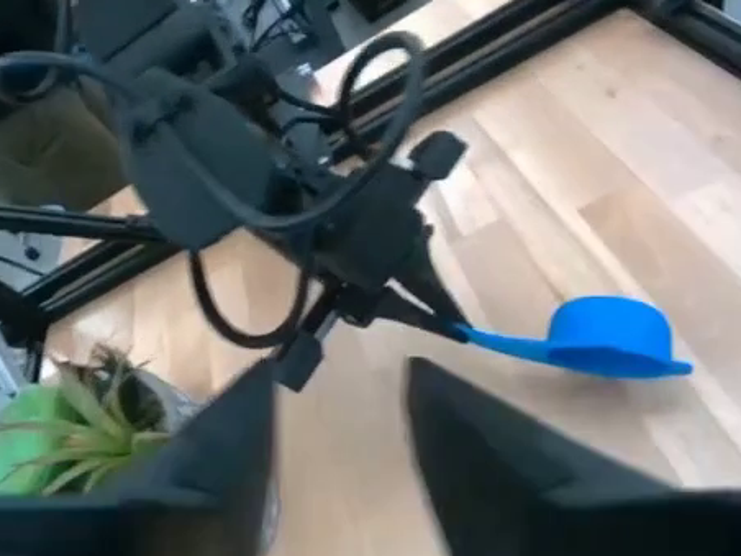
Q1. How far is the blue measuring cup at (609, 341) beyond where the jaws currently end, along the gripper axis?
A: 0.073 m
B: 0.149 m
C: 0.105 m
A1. B

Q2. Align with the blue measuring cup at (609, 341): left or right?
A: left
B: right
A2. B

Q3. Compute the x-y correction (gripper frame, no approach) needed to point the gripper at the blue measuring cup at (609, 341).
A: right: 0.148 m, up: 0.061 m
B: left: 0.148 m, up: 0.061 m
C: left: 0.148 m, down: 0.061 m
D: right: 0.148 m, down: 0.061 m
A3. D

